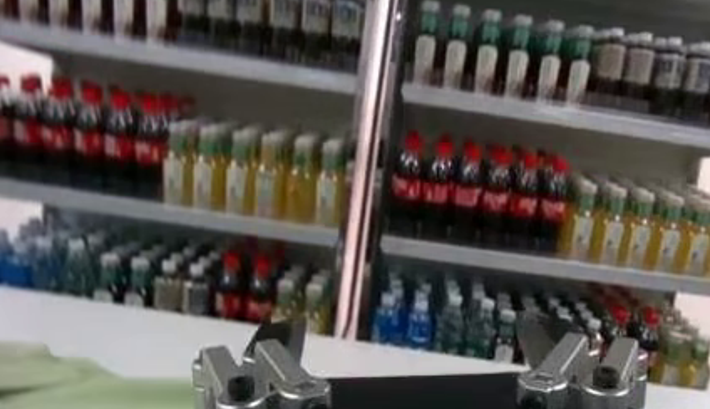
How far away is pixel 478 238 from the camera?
132.3 centimetres

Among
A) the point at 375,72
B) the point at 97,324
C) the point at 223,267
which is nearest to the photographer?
the point at 97,324

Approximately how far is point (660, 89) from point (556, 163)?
0.30 metres

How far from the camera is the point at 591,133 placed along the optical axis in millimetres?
1525

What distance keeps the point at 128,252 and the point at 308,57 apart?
2.216ft

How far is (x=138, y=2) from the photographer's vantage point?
4.444 ft

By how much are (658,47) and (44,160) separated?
148.5 centimetres

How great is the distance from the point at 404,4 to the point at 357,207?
0.44 m

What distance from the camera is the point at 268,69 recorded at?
1307 mm

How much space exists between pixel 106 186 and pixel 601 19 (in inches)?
53.18

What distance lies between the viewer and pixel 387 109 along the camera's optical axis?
3.908 ft

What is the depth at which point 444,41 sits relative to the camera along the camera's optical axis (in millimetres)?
1312

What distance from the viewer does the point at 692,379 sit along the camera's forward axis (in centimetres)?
122.7

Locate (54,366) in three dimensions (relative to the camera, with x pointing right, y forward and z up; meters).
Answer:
(-0.207, 0.402, -0.113)

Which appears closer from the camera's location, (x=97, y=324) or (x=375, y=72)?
(x=97, y=324)

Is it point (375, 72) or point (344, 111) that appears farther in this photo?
point (344, 111)

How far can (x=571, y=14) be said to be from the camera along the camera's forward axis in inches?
57.72

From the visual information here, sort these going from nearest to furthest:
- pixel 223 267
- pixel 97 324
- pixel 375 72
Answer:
pixel 97 324 < pixel 375 72 < pixel 223 267

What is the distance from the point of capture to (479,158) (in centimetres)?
131.5

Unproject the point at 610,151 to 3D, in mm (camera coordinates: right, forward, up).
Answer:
(749, 1538, 156)

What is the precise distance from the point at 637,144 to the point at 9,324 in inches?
61.05

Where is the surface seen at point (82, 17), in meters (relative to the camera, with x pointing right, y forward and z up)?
(-0.623, 1.385, 0.430)

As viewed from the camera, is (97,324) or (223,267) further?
(223,267)
